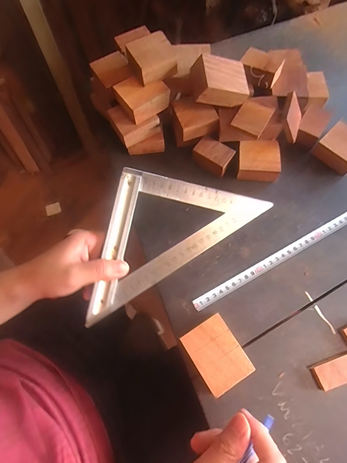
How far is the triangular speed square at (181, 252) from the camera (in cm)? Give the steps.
Edges: (85, 325), (271, 202)
Actual size ≈ 27.0 cm
Size in the image = √((271 − 85)² + (325 − 202)²) = 223 px
Focal length ≈ 280 px
Distance from the camera = focal length × actual size / size in the image = 280 × 27.0 / 223 = 33.9 cm
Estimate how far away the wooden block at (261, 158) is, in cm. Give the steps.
Edges: (238, 160), (281, 160)
Actual size ≈ 6.4 cm
Size in the image = 281 − 238 = 43 px
Distance from the camera = focal length × actual size / size in the image = 280 × 6.4 / 43 = 41.7 cm
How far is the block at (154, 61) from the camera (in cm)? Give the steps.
Edges: (144, 35), (162, 79)
Actual size ≈ 6.5 cm
Size in the image = √((162 − 144)² + (79 − 35)²) = 48 px
Distance from the camera = focal length × actual size / size in the image = 280 × 6.5 / 48 = 37.9 cm
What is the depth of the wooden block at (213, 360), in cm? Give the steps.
Edges: (196, 326), (236, 385)
Actual size ≈ 8.4 cm
Size in the image = √((236 − 196)² + (385 − 326)²) = 71 px
Distance from the camera = focal length × actual size / size in the image = 280 × 8.4 / 71 = 33.1 cm
